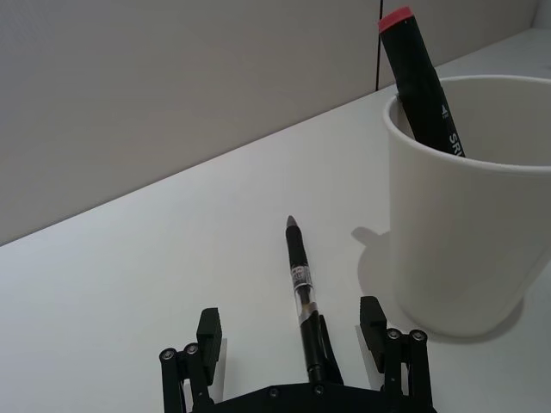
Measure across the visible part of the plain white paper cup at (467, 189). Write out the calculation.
Real size ≈ 13.6 cm
Edge pixels: (467, 77), (467, 335)
Apparent size = 335 − 77 = 258 px
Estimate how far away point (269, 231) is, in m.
0.28
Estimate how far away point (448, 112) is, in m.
0.15
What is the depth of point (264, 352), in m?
0.20
